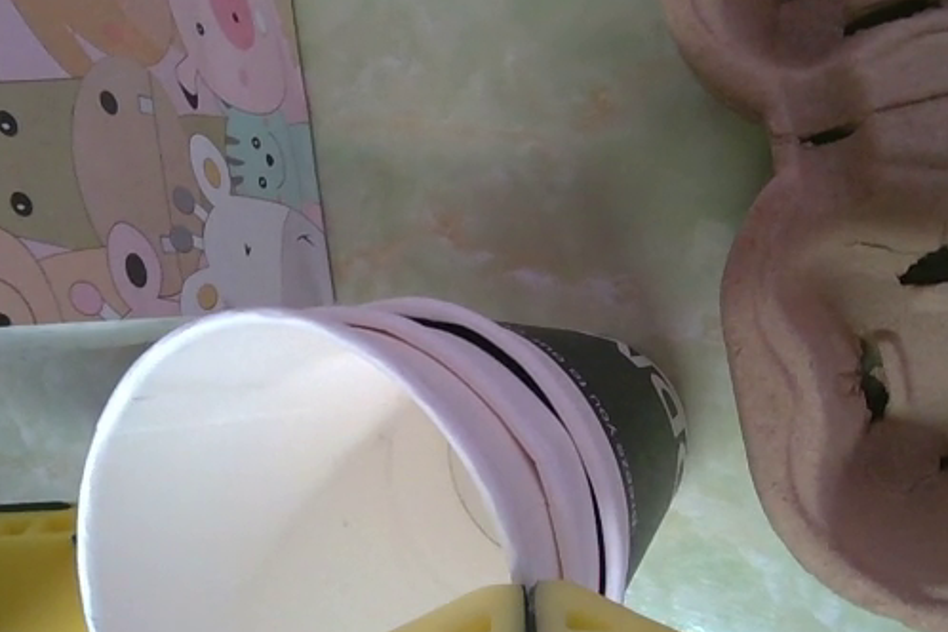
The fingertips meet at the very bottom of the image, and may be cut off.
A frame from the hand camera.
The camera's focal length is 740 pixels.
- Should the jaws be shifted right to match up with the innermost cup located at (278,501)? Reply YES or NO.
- NO
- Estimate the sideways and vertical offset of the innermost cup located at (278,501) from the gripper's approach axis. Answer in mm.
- Left: 54 mm; down: 31 mm
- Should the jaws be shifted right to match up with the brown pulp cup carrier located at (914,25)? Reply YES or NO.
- YES
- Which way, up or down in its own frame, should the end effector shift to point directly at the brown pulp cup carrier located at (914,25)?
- Up
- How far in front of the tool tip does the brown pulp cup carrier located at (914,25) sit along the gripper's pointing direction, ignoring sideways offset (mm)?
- Roughly 98 mm
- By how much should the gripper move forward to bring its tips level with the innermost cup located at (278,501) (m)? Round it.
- Roughly 0.06 m
